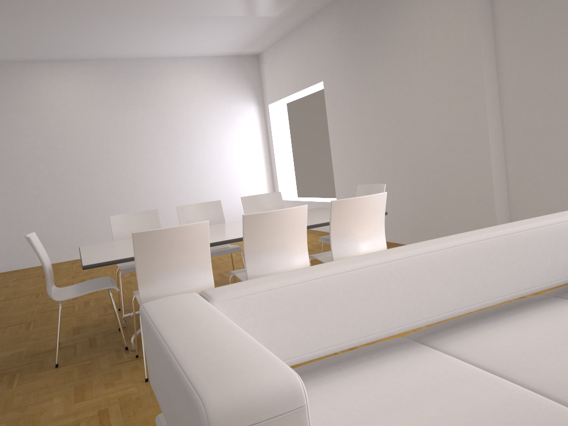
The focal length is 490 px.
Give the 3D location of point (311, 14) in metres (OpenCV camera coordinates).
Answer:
(0.43, -2.95, 7.72)

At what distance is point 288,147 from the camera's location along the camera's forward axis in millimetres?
10085

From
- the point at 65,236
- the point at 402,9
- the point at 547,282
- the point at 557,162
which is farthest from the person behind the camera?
the point at 65,236

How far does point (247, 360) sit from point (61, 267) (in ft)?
26.3

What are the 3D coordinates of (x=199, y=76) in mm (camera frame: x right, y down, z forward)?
(-1632, -2444, 9550)

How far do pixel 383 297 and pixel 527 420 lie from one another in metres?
0.56

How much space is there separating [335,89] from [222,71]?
10.3 ft

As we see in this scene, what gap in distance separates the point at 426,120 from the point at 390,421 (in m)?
4.88

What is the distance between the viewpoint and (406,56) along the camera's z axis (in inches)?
231

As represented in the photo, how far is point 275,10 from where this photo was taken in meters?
6.74

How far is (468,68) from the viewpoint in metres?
5.02

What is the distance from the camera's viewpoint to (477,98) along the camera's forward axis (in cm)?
497

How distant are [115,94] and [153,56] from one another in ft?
3.27

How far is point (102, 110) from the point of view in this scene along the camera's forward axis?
886 cm

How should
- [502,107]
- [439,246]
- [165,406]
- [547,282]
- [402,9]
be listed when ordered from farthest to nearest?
[402,9] > [502,107] > [547,282] > [439,246] > [165,406]

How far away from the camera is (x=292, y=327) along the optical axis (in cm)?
151

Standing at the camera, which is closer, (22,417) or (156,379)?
(156,379)

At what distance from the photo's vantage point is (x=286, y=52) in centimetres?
880

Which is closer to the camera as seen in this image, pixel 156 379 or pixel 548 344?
pixel 156 379

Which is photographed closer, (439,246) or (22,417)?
(439,246)

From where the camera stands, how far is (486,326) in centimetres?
183

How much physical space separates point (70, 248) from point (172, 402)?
8.41m

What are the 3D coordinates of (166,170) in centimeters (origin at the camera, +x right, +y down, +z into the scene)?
(-224, -62, 933)
